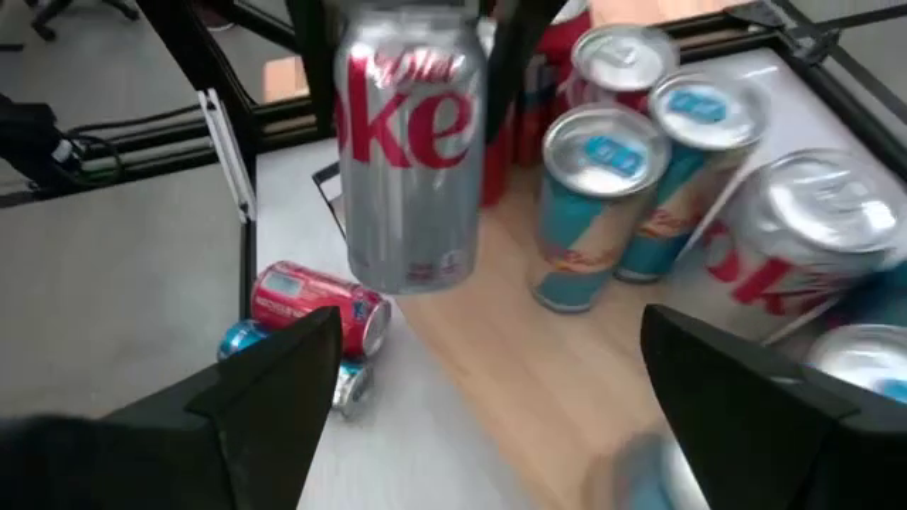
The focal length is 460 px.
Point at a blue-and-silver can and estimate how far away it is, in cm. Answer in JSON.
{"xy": [706, 108], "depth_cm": 20.9}
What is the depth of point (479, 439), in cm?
40.4
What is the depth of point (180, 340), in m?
1.357
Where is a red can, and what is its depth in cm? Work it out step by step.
Location: (294, 289)
Endpoints: (255, 285), (384, 332)
Size in the image = √((384 − 255)² + (332 − 285)²) = 137 px
Actual size ≈ 12.7 cm
Depth = focal length × actual size ÷ size in the image = 460 × 12.7 ÷ 137 = 42.6 cm
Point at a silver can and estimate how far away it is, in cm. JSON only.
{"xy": [798, 235], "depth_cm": 18.4}
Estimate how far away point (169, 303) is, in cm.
142.5
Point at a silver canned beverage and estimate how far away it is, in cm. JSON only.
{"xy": [411, 75], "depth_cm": 16.4}
